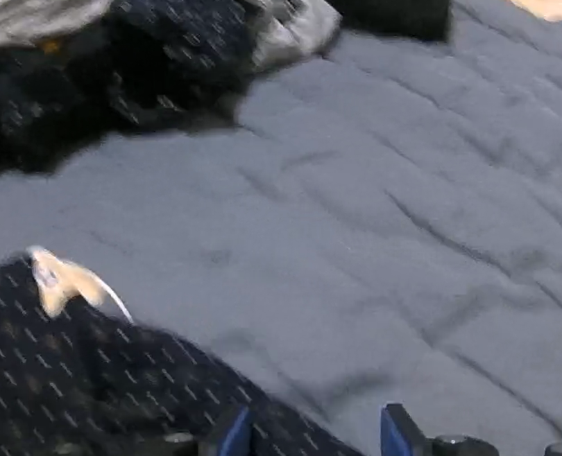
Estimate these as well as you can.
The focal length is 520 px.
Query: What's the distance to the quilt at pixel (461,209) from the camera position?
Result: 0.244 m
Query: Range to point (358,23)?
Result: 0.403 m
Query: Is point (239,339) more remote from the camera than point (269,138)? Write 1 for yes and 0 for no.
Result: 0
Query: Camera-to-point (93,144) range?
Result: 0.304 m
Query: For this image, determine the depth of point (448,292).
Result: 0.207 m
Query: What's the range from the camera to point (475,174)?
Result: 0.265 m
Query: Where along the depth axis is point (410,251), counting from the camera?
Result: 0.225 m
